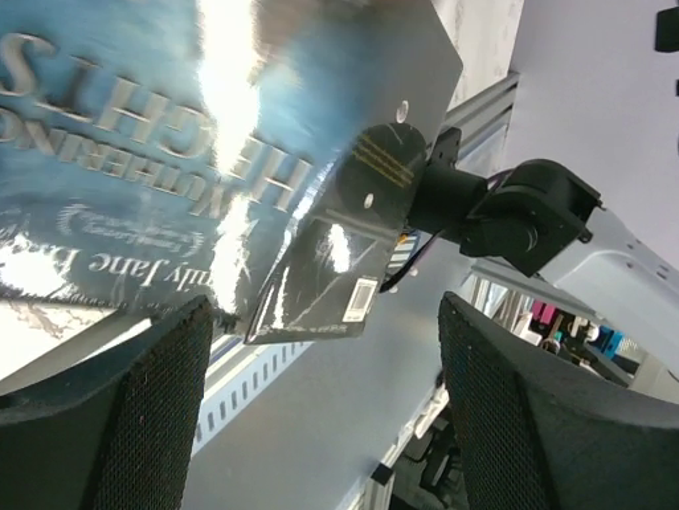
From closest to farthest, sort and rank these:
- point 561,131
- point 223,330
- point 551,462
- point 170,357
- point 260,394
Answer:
point 551,462
point 170,357
point 223,330
point 260,394
point 561,131

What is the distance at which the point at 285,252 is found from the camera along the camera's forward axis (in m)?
0.25

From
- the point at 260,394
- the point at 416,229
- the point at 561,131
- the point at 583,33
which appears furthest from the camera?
the point at 561,131

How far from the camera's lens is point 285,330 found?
291 millimetres

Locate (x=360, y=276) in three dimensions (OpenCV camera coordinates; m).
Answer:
(0.014, 0.014, 0.352)

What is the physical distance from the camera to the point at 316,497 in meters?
0.58

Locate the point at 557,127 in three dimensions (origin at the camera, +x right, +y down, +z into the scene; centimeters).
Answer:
(28.4, -16.6, 67.5)

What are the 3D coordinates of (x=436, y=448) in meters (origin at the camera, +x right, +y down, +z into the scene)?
(0.739, 1.483, 4.025)

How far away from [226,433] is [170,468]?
271mm

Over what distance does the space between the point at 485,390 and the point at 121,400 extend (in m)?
0.07

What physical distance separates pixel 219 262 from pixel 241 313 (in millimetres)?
39

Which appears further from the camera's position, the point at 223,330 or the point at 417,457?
the point at 417,457

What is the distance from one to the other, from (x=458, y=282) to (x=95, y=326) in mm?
625

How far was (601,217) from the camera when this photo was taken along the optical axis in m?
0.40

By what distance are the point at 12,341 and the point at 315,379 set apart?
0.962 feet

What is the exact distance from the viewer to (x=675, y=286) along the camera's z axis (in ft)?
1.25

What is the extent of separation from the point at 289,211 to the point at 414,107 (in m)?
0.14

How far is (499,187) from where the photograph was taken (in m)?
0.42

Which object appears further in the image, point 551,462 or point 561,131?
point 561,131

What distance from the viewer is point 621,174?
2.149 feet

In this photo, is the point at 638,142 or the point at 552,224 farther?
the point at 638,142

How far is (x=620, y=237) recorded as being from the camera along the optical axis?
1.297 ft

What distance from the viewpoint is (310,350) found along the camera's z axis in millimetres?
430
